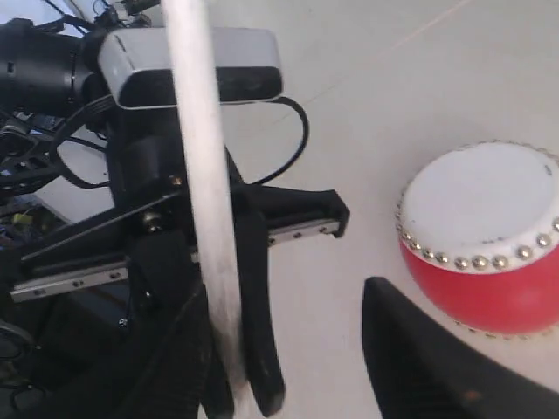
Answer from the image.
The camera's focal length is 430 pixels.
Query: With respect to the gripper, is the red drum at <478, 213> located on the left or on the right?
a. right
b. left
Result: a
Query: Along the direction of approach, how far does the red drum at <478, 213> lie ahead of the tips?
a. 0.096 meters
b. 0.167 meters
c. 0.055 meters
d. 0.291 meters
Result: b
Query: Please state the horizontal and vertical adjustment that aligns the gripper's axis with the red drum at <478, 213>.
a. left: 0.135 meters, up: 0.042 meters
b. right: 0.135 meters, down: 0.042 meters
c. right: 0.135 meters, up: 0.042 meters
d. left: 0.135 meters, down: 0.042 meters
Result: b
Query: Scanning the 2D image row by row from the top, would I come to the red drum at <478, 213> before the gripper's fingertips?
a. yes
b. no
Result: a
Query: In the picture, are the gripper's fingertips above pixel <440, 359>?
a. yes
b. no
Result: a
